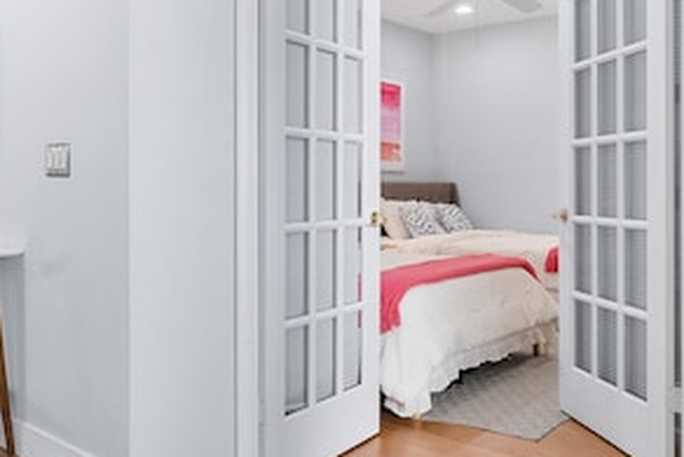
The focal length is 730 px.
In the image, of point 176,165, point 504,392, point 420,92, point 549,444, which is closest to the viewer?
point 176,165

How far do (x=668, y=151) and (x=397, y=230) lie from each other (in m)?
3.17

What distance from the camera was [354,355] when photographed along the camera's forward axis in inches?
119

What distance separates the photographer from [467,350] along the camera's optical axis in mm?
3817

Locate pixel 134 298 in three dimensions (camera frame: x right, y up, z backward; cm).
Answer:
(-65, -22, -224)

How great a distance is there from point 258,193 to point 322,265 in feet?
1.90

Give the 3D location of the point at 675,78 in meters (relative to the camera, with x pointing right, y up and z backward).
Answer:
(1.16, 0.53, -2.64)

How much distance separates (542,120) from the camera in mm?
6767

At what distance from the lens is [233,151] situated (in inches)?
89.2

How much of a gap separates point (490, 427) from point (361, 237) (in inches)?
40.3

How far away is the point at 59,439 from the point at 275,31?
1.62 m

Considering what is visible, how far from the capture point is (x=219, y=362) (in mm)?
2309

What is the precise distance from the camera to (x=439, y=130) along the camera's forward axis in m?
7.56

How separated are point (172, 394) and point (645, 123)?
196 cm

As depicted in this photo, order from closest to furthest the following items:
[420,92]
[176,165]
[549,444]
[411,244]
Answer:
[176,165]
[549,444]
[411,244]
[420,92]

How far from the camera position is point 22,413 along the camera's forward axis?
2.74 meters

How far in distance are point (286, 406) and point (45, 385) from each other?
2.91ft

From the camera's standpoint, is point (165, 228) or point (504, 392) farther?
point (504, 392)

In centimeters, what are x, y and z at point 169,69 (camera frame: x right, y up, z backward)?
(-54, 50, -222)

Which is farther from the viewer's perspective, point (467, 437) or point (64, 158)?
point (467, 437)

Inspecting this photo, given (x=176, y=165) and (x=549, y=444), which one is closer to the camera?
(x=176, y=165)

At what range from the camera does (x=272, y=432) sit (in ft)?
8.15

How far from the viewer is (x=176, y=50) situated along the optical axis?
222 cm
